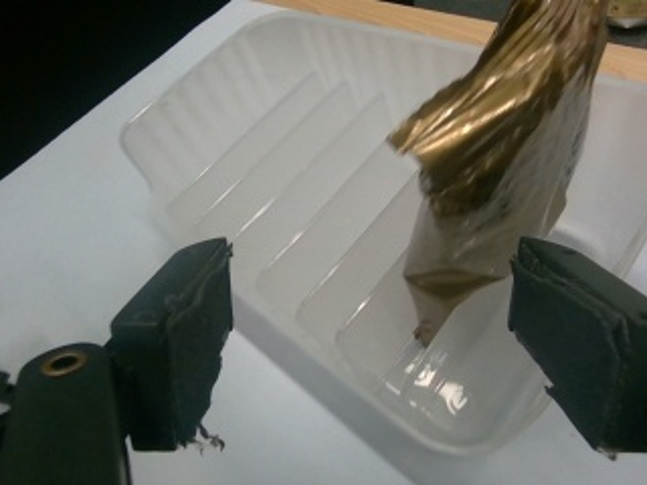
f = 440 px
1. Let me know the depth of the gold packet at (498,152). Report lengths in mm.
Roughly 79 millimetres
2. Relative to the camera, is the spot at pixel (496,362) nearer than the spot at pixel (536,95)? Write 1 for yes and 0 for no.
0
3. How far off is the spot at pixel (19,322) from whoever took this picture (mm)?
Roughly 309 millimetres
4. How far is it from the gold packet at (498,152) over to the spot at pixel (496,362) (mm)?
Roughly 153 millimetres
